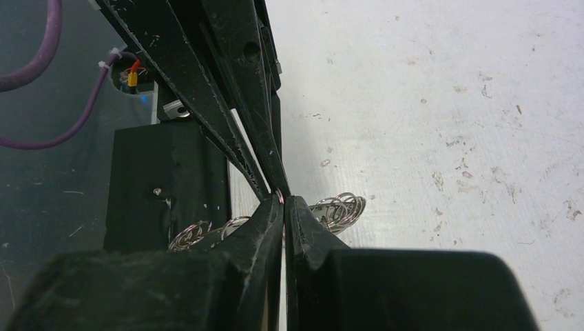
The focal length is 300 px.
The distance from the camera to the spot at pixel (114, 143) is 35.7 cm.
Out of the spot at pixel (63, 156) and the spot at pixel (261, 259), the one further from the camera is the spot at pixel (63, 156).
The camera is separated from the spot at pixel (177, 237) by 30.7 cm.
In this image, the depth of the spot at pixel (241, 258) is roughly 7.2 cm.
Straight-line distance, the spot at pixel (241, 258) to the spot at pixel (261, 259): 0.5 cm.
